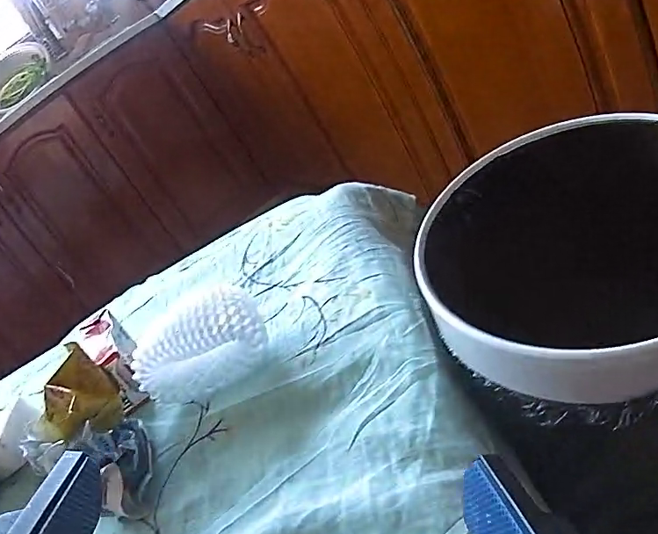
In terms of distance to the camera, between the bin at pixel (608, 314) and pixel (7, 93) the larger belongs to pixel (7, 93).
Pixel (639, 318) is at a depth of 0.340 m.
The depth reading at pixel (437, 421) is 0.232 m.
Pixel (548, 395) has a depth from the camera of 0.205 m.
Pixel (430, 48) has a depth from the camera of 0.768 m.
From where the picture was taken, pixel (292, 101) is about 1.234 m away.
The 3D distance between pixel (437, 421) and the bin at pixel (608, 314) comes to 0.197 m.
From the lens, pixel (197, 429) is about 0.304 m away.
